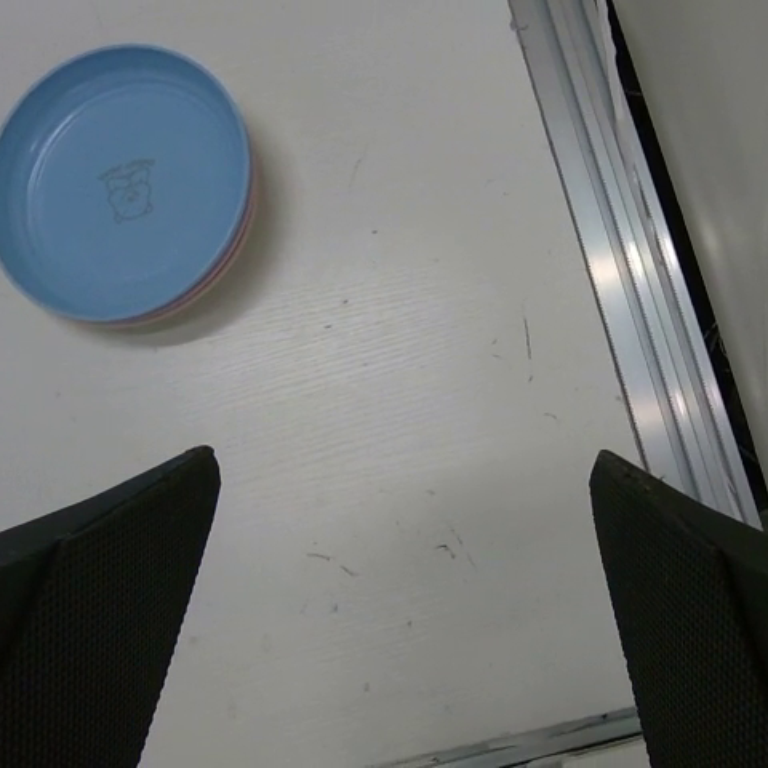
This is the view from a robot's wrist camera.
Moving straight along its axis, the tool tip reaches the level of the blue plate at 117,183 after 32.6 centimetres.
The sideways correction needed to align the end effector with the metal strip at 672,396 is 18.1 centimetres to the right.
The side-to-side move that centers the gripper on the blue plate at 117,183 is 22.5 centimetres to the left.
Along the tool axis, the metal strip at 672,396 sits beyond the tool tip by 20.4 centimetres.
